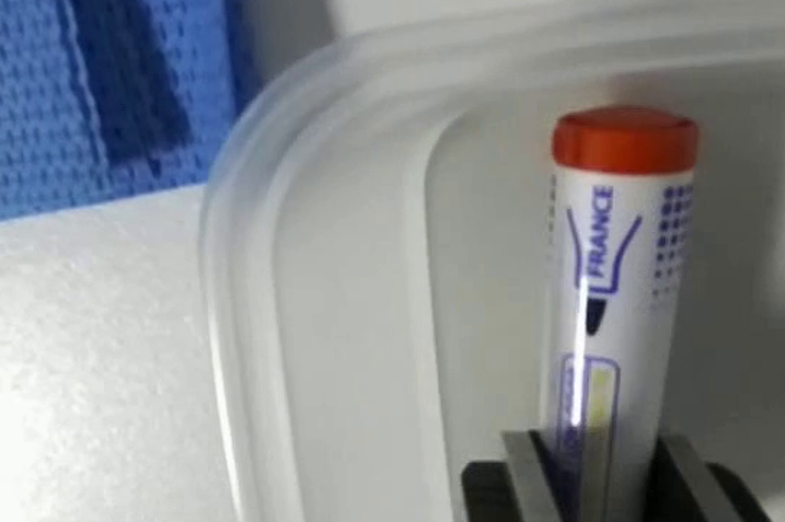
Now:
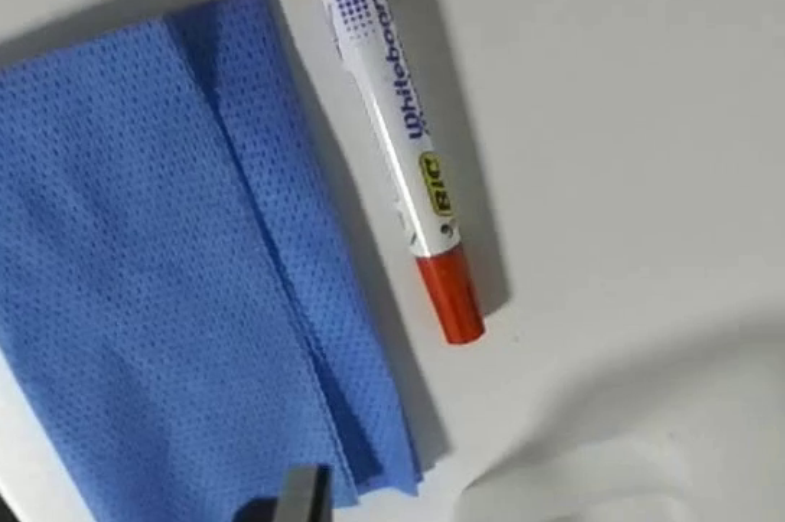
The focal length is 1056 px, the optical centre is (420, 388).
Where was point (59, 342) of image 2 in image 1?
out of view
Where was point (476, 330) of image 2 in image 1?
out of view
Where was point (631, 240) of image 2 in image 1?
out of view
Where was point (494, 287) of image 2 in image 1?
out of view
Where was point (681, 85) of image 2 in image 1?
out of view
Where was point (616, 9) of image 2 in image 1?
out of view
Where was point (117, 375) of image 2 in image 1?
out of view
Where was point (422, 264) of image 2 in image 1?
out of view
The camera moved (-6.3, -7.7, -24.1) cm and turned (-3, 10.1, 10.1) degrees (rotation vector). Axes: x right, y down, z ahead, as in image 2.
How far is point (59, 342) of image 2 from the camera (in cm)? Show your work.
Same point in image 1: out of view, so can't triangulate
Estimated depth ~ 37.5 cm
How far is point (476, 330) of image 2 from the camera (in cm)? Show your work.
Same point in image 1: out of view, so can't triangulate
Estimated depth ~ 37.2 cm
